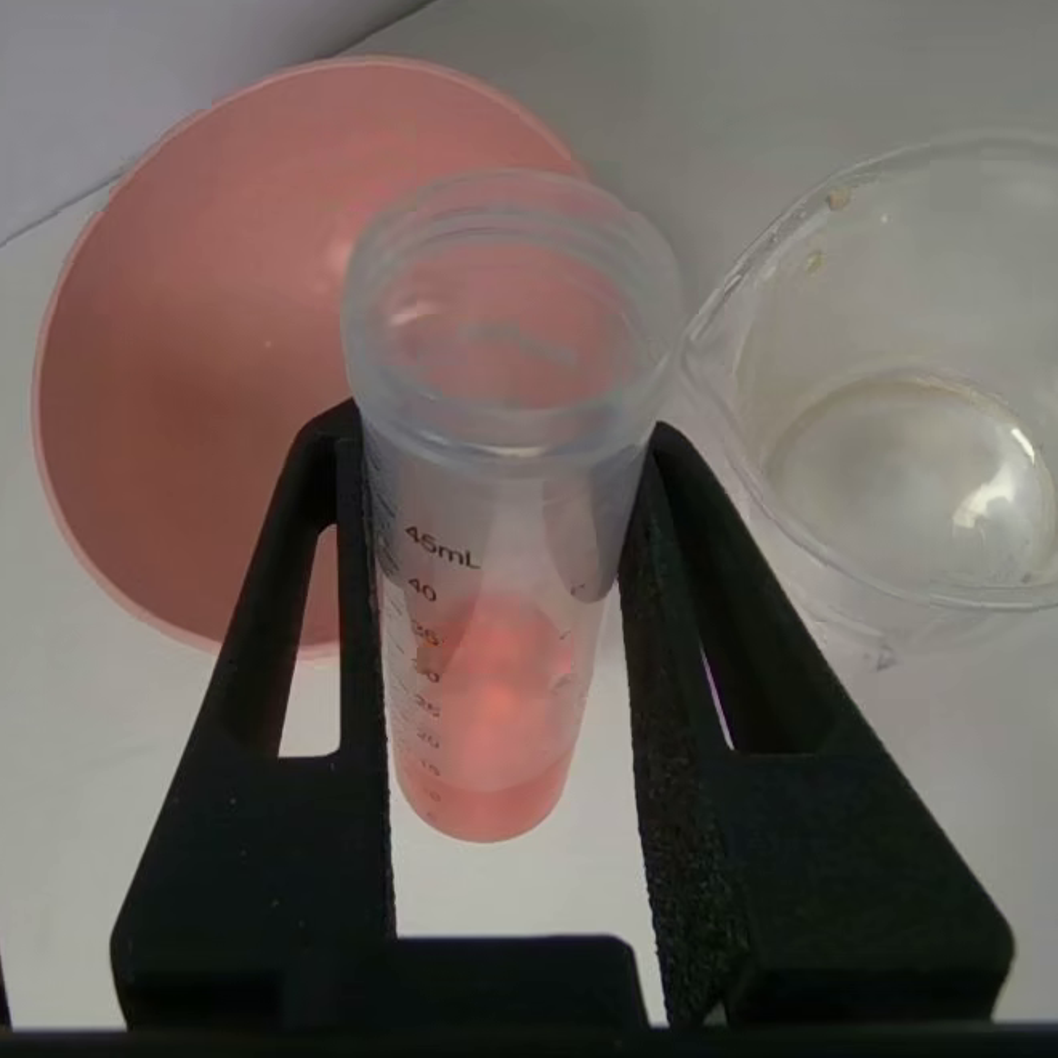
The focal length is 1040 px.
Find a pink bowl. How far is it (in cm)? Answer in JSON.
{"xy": [193, 366], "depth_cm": 30.0}
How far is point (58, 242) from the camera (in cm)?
37.4
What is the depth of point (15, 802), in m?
0.328
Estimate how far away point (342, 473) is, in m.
0.116
